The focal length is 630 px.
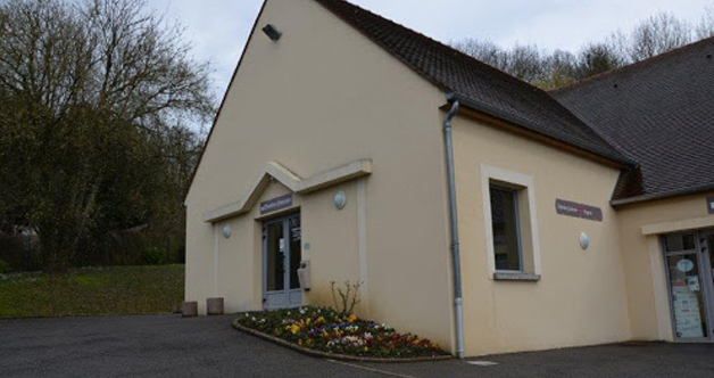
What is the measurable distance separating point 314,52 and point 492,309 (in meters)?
6.45

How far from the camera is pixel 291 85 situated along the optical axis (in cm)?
1370

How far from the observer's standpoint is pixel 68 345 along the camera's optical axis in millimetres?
9992

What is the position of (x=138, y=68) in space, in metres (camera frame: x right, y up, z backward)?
(-8.63, 4.73, -24.69)

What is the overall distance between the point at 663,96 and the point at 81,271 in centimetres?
2157

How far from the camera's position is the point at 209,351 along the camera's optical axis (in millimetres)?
8992

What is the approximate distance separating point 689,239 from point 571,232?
267 centimetres

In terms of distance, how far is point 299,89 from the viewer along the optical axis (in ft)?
43.9

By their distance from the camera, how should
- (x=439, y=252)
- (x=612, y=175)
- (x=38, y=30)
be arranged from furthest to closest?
(x=38, y=30) → (x=612, y=175) → (x=439, y=252)

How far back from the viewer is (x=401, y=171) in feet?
33.9

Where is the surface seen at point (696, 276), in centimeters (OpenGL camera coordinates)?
(681, -175, -1258)

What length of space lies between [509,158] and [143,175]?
17.1 m

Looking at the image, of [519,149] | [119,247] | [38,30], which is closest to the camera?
[519,149]

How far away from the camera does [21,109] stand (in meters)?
20.1

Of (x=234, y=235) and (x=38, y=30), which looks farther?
(x=38, y=30)

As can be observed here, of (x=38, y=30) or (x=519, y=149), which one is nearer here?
(x=519, y=149)

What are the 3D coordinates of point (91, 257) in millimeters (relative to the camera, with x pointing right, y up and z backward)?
(-12052, -3123, -28438)

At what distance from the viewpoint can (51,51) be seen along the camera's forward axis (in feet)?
71.1

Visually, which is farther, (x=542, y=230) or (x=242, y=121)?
(x=242, y=121)

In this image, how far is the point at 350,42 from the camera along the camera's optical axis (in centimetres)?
1192

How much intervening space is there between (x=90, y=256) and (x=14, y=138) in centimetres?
994

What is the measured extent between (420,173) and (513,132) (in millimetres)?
2260

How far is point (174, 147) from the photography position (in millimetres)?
25922
